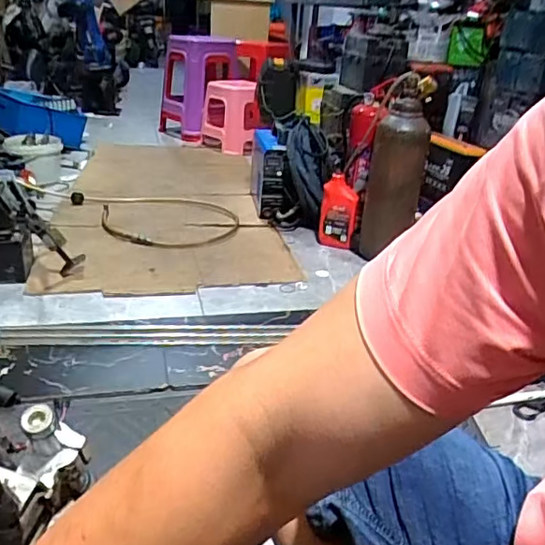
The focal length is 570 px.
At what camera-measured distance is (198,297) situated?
1438 mm

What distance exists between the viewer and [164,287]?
146.7cm

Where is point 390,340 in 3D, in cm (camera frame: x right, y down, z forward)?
(5.7, 3.3, 27.3)

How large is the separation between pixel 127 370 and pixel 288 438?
897 millimetres

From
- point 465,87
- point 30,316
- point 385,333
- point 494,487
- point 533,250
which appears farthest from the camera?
point 465,87

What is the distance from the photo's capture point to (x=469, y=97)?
236.1cm

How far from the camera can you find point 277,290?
1.495 m

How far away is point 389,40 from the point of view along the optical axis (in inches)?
89.55

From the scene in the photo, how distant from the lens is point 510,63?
1.616 meters

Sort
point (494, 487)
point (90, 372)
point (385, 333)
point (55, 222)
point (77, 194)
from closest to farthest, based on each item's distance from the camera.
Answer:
point (385, 333) < point (494, 487) < point (90, 372) < point (55, 222) < point (77, 194)

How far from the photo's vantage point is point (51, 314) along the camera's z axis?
1285 mm

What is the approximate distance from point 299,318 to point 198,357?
0.304 metres

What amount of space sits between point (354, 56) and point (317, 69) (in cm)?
35.2

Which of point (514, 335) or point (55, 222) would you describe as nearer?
point (514, 335)

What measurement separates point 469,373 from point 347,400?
5.8 cm

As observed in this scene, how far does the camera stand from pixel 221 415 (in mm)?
297

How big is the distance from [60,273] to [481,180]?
135.0cm

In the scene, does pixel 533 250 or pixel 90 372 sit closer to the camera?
pixel 533 250

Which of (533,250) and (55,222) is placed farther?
(55,222)

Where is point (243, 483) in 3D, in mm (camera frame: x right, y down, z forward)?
(-15, 110, 296)

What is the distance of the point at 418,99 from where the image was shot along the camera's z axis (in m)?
1.600

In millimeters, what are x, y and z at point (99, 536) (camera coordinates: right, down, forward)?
(-88, 134, 290)

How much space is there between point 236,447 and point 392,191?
4.651 feet
